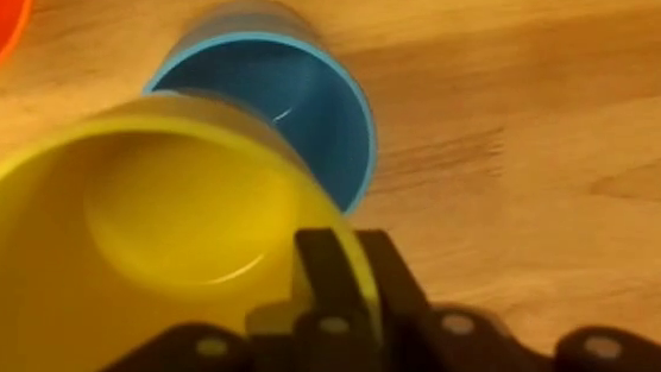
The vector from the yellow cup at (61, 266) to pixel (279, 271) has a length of 5.7 cm.
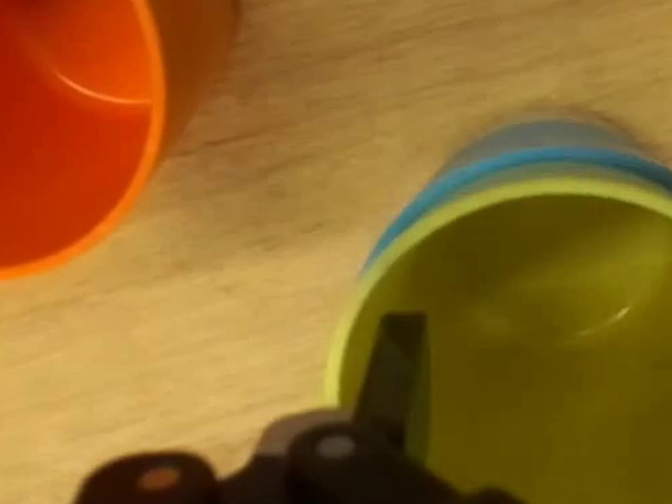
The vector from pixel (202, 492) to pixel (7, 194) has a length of 12.5 cm.
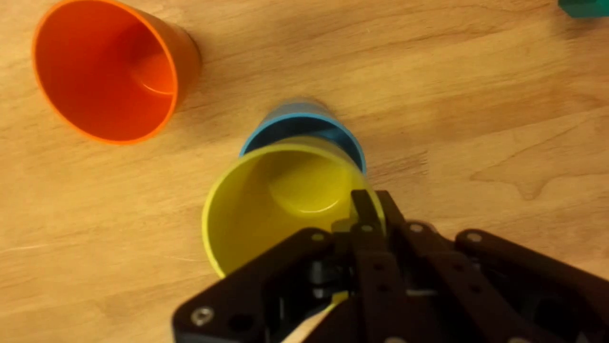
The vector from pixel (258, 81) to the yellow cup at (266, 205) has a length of 10.3 cm.
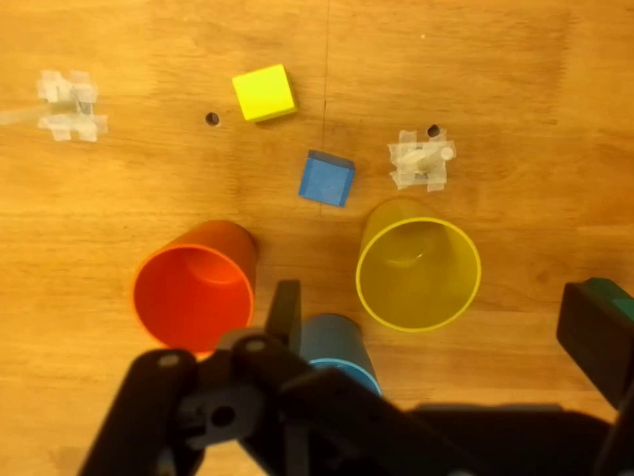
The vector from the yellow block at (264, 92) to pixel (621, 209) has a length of 28.5 cm.
